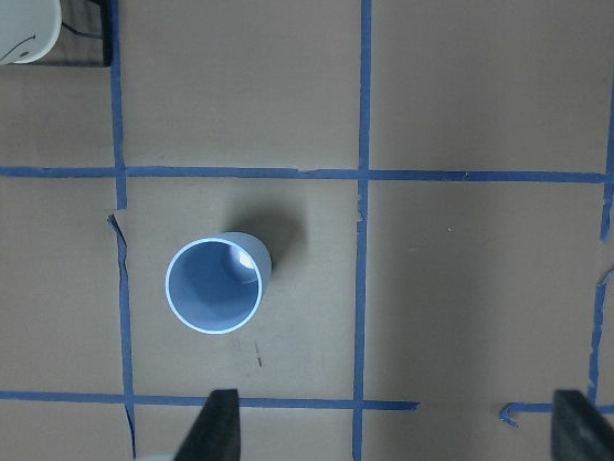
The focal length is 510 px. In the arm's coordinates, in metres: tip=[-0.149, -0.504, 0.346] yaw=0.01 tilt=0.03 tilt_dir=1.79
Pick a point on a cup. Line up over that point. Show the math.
Cup: pixel (218, 276)
Going straight down, the gripper lands at: (369, 247)
Offset right in the image: about -0.150 m
Offset up in the image: about -0.024 m
Image right, in the arm's axes = (cos(yaw), sin(yaw)) = (cos(0.01), sin(0.01)) = (1.000, 0.010)
Image up, in the arm's axes = (-sin(yaw), cos(yaw)) = (-0.010, 1.000)
Move = offset right * image right + offset up * image up = -0.150 * (1.000, 0.010) + (-0.024) * (-0.010, 1.000) = (-0.150, -0.026) m
Target = tip + move = (-0.149, -0.504) + (-0.150, -0.026) = (-0.299, -0.530) m
Length of the move = sqrt((-0.150)^2 + (-0.026)^2) = 0.152 m
Lined up already (within 0.02 m)? 0.152 >= 0.02, so no
